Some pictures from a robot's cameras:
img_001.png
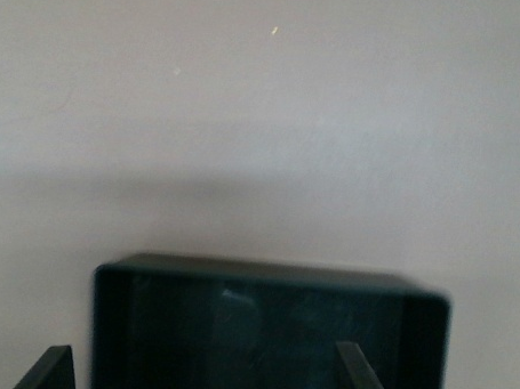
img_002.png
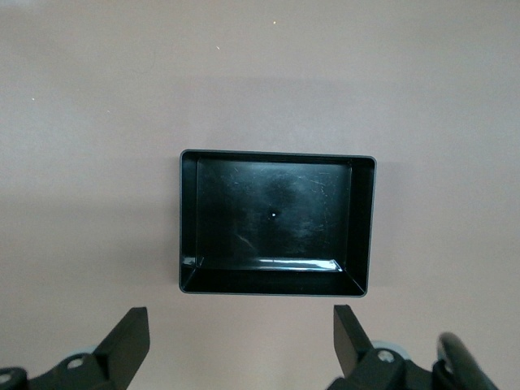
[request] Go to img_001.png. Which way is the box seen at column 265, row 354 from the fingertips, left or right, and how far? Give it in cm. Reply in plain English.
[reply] Roughly 4.9 cm right for the box seen at column 265, row 354.
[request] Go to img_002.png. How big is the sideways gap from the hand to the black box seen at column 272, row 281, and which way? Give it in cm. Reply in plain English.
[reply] Roughly 3.4 cm right.
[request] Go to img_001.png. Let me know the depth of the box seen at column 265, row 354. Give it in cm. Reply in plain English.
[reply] Estimated at 49.0 cm.
